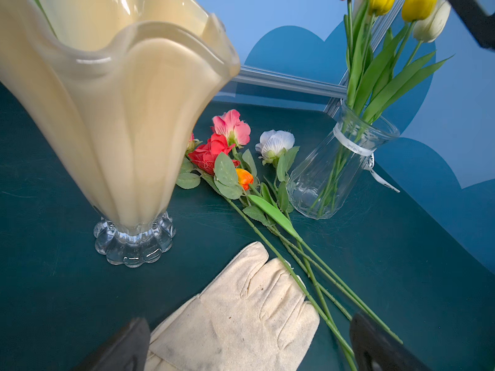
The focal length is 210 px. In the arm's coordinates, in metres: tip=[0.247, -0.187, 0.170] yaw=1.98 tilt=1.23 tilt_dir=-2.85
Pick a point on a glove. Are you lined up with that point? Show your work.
Glove: pixel (247, 298)
Where the gripper would land if lowered vertically: (199, 361)
Gap right in the picture ≈ 0.048 m
Gap up in the picture ≈ 0.060 m
Picture right, in the arm's axes = (cos(yaw), sin(yaw)) = (cos(1.98), sin(1.98)) = (-0.398, 0.917)
Picture up, in the arm's axes = (-sin(yaw), cos(yaw)) = (-0.917, -0.398)
Move = gap right × picture right + gap up × picture up = 0.048 × (-0.398, 0.917) + 0.060 × (-0.917, -0.398) = (-0.074, 0.020) m
Target = tip + move = (0.247, -0.187) + (-0.074, 0.020) = (0.173, -0.167) m
Length of the move = √((-0.074)² + 0.020²) = 0.077 m
Lined up (within 0.02 m)? 0.077 ≥ 0.02, so no
